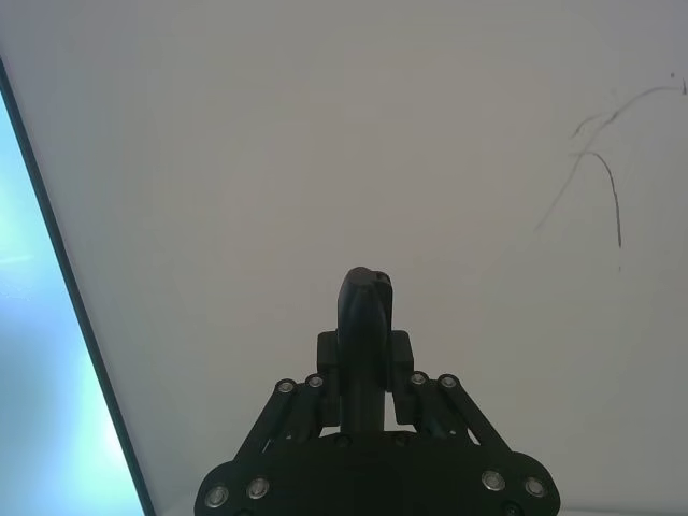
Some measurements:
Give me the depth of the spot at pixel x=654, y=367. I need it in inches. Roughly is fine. 18 in
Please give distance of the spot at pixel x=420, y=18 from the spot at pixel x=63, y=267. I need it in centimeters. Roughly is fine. 83 cm
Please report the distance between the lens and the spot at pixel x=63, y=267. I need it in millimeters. 875 mm
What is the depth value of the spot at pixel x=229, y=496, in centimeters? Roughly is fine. 10 cm
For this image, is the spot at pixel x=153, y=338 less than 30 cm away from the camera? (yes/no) No
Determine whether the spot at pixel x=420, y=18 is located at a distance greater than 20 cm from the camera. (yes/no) Yes
